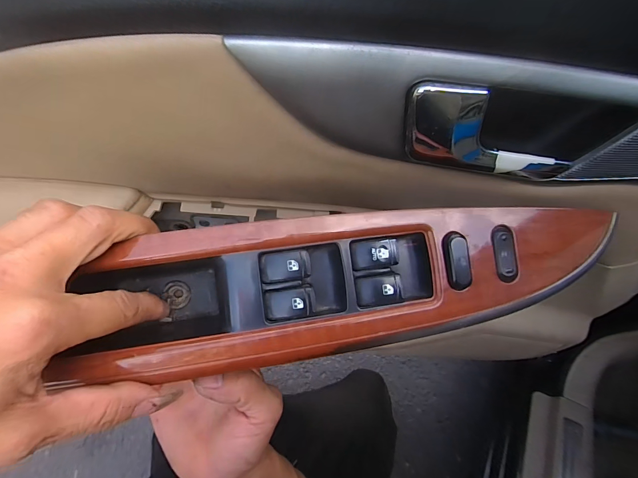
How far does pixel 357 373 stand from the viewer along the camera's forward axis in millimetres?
792

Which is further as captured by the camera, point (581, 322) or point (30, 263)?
point (581, 322)

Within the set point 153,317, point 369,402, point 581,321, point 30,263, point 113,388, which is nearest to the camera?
point 30,263

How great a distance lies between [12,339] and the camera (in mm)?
128

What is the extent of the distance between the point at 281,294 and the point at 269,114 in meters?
0.104

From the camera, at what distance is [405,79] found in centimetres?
16.4

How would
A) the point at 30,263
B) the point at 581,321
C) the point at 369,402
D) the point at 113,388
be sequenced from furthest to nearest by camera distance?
1. the point at 369,402
2. the point at 581,321
3. the point at 113,388
4. the point at 30,263

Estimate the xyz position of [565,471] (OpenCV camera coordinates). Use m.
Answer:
(0.376, 0.356, 0.513)

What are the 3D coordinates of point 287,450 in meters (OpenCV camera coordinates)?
(-0.059, 0.391, 0.621)

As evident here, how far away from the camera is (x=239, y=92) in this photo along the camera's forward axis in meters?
0.177

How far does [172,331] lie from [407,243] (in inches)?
6.54

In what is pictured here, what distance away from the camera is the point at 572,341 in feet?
1.430

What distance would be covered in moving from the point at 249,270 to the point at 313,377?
77.7 cm

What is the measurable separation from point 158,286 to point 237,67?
155mm

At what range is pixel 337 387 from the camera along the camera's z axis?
29.77 inches

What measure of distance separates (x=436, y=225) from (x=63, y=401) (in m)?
0.215

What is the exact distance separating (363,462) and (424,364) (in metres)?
0.359

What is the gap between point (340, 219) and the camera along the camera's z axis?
0.202m

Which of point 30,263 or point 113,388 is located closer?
point 30,263

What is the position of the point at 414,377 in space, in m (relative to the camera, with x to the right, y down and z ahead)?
(0.260, 0.379, 0.914)

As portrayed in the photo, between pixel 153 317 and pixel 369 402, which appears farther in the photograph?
pixel 369 402

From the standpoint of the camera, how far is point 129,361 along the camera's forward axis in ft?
0.602

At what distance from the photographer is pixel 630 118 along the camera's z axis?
0.610 feet
